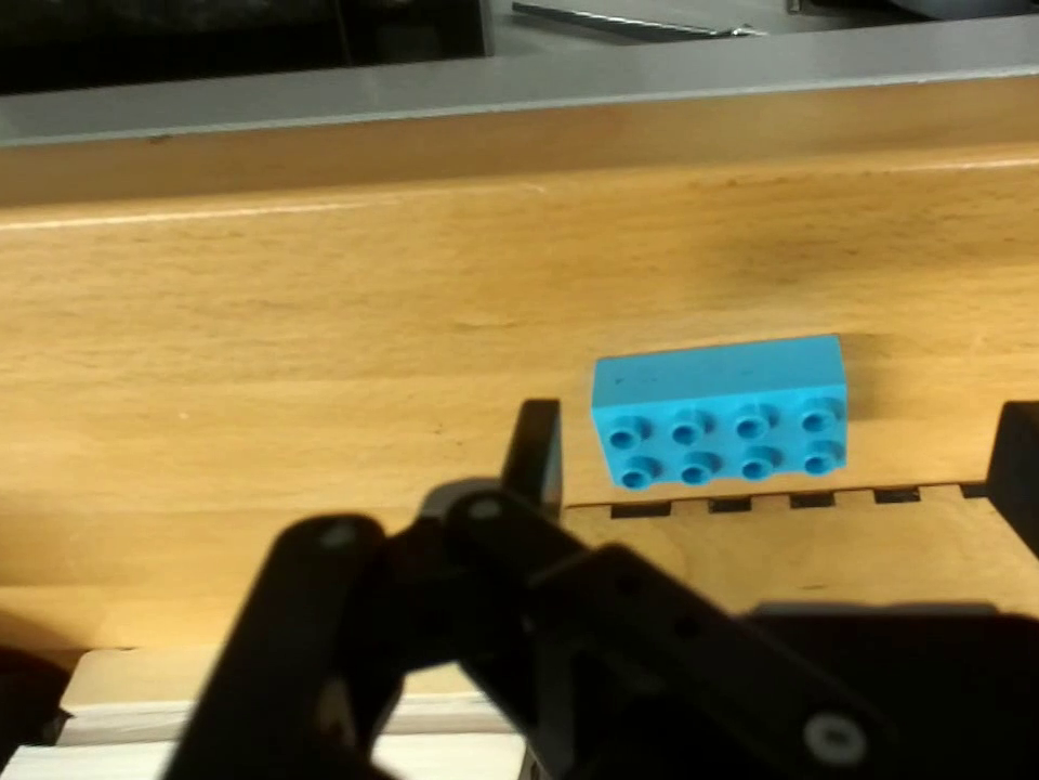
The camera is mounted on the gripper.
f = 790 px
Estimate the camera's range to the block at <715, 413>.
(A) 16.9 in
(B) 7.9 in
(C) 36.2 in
B

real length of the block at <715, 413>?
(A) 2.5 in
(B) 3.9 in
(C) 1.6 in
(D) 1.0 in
A

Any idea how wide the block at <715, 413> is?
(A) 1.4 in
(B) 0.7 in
A

